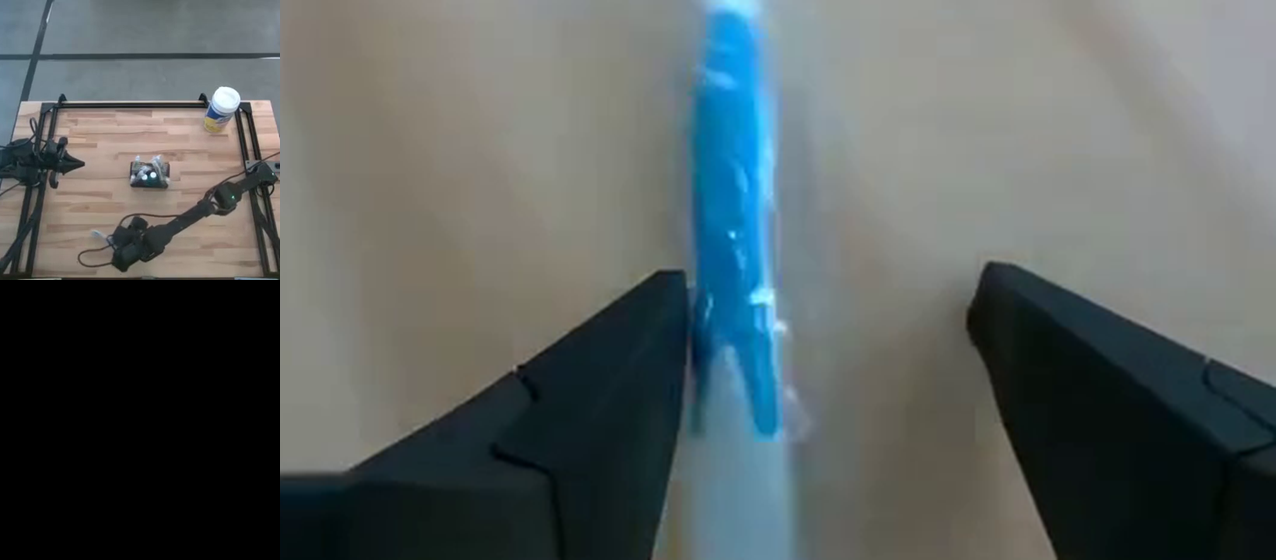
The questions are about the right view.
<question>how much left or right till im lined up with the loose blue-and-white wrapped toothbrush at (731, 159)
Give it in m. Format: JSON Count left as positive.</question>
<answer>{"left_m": 0.017}</answer>
